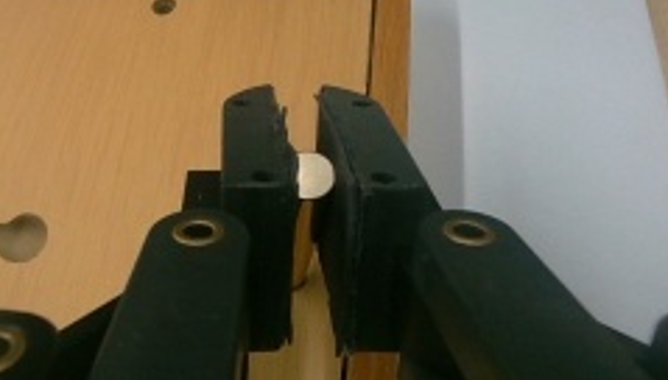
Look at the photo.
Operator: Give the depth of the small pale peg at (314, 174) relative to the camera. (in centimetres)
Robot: The small pale peg at (314, 174) is at a depth of 9.4 centimetres.
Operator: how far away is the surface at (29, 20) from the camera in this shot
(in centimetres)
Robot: Measured from the camera, the surface at (29, 20) is 15.4 centimetres away.
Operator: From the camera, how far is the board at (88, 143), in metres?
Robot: Looking through the camera, the board at (88, 143) is about 0.136 metres away.
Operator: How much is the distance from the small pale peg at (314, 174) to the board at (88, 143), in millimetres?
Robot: distance from the small pale peg at (314, 174) to the board at (88, 143) is roughly 69 millimetres
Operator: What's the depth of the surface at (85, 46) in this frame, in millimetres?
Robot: In camera coordinates, the surface at (85, 46) has a depth of 153 millimetres.
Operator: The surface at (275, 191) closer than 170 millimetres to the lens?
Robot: Yes.
